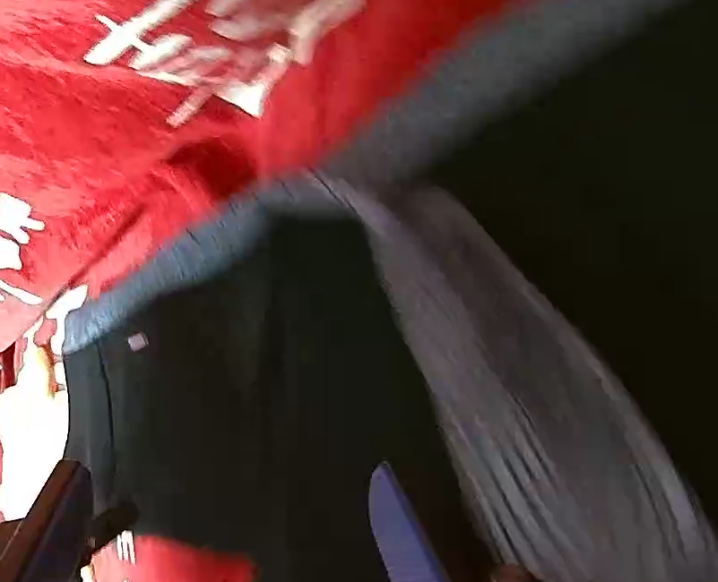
What distance is pixel (281, 499) from the camera at? Measure in m. No need to be exact.

0.26 meters.

Could you estimate how far pixel (490, 21) is from the camera? Measure in m. No need to be exact.

0.19 meters.

Please report the distance between the lens and pixel (78, 423). Measure in m. No need to be exact.

0.42 meters.

From this vantage point, how far off is pixel (94, 137)? Measure in m. No need to be exact.

0.35 meters.

How far back from the lens is pixel (47, 98)? Measure in m. No need to be exact.

0.31 meters.

Is pixel (104, 285) in front of pixel (406, 21), as seen from the camera? (yes/no)

No.

